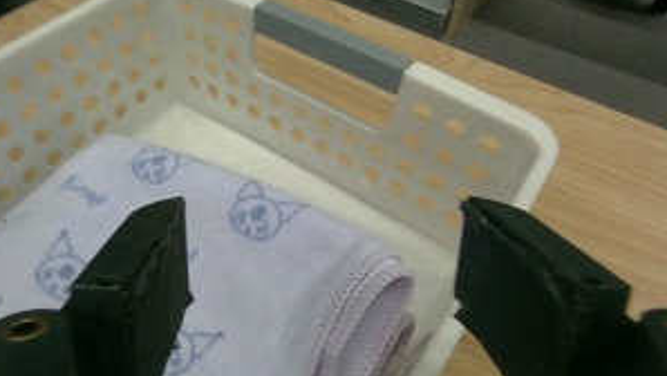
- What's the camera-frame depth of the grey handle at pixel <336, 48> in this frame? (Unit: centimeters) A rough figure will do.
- Around 21 centimeters.
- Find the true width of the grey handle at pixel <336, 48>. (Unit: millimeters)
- Around 15 millimeters.
